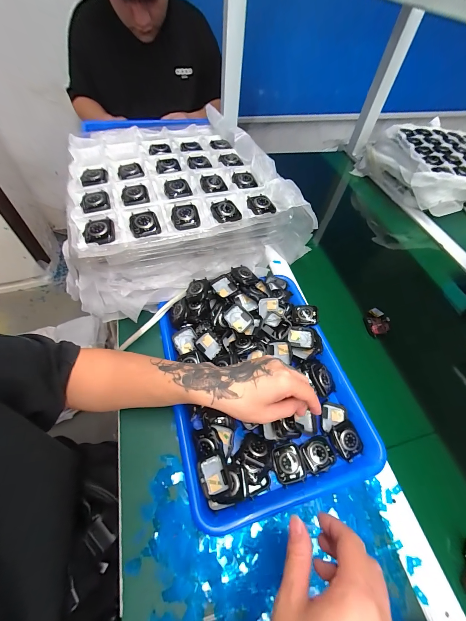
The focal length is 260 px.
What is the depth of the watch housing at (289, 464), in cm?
32.9
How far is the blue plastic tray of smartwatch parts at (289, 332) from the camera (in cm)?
38.7
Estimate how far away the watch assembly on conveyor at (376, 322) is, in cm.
47.8
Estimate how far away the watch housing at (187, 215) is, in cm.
37.0
